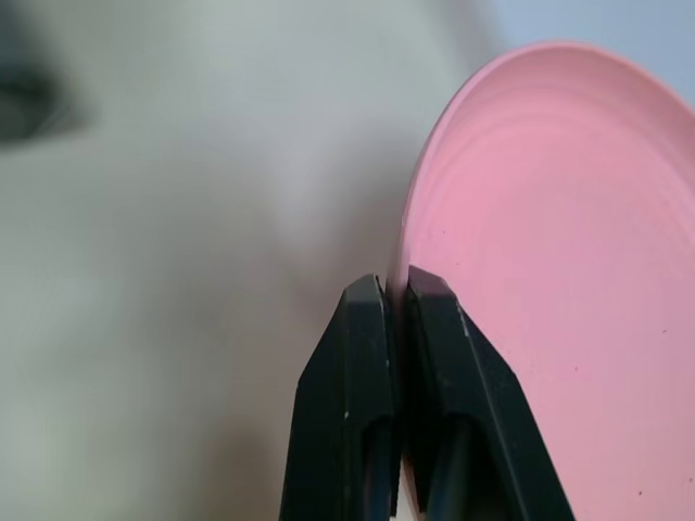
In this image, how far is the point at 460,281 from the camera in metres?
0.122

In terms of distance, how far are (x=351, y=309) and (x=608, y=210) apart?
143 millimetres

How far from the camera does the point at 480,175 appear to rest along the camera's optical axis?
0.138 meters

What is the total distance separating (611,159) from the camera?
173 millimetres

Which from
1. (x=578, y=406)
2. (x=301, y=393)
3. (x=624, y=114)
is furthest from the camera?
(x=624, y=114)

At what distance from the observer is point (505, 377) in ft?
0.216

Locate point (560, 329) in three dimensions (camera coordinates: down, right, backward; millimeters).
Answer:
(23, 70, -136)

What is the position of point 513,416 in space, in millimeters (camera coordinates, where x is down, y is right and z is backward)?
(23, 25, -62)

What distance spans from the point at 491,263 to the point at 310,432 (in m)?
0.089

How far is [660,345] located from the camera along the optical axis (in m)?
0.159

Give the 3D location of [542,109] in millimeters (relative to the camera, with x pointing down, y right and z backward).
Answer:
(-54, 72, -153)

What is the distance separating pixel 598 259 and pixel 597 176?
0.118 ft

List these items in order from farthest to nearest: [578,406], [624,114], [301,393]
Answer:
1. [624,114]
2. [578,406]
3. [301,393]

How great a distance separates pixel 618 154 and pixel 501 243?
0.084m

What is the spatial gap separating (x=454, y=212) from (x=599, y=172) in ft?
0.274

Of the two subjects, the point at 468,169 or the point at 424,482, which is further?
the point at 468,169

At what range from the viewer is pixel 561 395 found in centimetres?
12.9

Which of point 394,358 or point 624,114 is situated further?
point 624,114

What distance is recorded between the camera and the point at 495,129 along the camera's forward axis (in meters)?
0.143

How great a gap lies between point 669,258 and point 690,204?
0.030 metres

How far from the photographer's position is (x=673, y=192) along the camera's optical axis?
18.6 centimetres

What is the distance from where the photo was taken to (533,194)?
0.149 metres

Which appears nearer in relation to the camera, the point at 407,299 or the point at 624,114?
the point at 407,299
